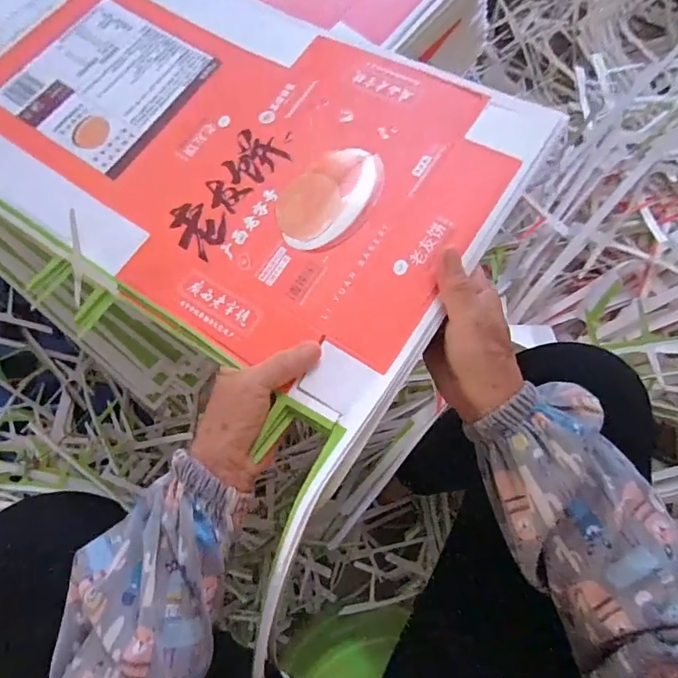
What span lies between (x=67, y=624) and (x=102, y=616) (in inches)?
1.86

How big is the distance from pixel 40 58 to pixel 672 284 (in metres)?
0.70

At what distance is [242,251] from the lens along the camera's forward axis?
0.36m

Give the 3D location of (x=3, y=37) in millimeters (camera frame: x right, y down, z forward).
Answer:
(-335, -300, 435)

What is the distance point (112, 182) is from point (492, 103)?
330mm

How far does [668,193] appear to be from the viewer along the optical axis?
1.957 feet

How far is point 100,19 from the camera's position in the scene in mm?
436

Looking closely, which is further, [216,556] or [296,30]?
[296,30]

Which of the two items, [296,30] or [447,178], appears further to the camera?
[296,30]

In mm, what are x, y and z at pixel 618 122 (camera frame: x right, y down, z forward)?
(359, -280, 652)

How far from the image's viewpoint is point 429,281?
0.35 m

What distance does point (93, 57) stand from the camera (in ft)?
1.38

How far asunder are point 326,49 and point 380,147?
4.95 inches

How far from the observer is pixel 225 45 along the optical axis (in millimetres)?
441

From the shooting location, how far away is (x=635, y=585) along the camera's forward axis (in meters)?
0.31

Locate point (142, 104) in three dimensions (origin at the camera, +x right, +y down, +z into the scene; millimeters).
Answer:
(-184, -217, 416)

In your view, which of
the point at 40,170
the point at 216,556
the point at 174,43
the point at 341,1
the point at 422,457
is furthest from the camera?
the point at 422,457

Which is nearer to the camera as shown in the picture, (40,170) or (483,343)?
(483,343)

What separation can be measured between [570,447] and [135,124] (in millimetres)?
439

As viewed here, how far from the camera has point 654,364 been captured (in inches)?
20.07

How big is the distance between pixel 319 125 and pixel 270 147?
0.153ft

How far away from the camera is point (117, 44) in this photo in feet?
1.41

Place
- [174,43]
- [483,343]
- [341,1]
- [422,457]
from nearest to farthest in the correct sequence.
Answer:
[483,343] < [174,43] < [341,1] < [422,457]
